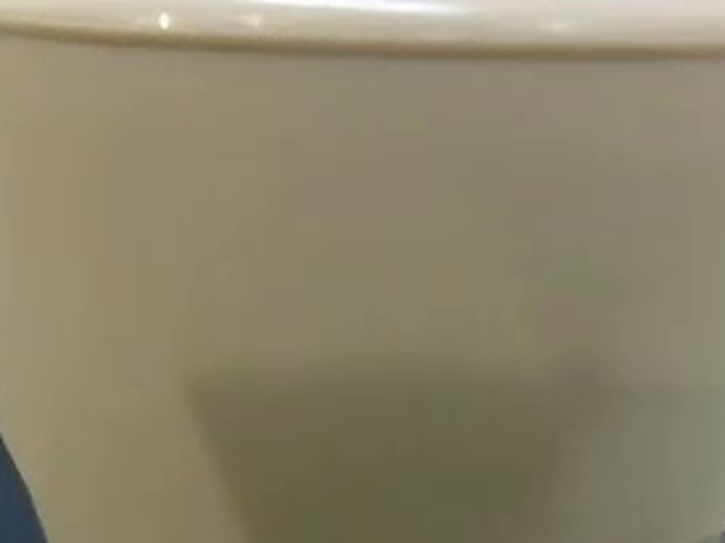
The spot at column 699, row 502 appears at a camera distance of 2.8 in.
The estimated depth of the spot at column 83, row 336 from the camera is 2.2 in.
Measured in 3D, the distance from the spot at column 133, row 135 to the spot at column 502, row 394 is 1.0 in.
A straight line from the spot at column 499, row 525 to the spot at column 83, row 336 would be 1.2 in long.
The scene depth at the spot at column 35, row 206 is 2.1 in.
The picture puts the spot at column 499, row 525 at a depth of 2.4 in.
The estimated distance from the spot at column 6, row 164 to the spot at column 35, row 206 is 0.1 in.
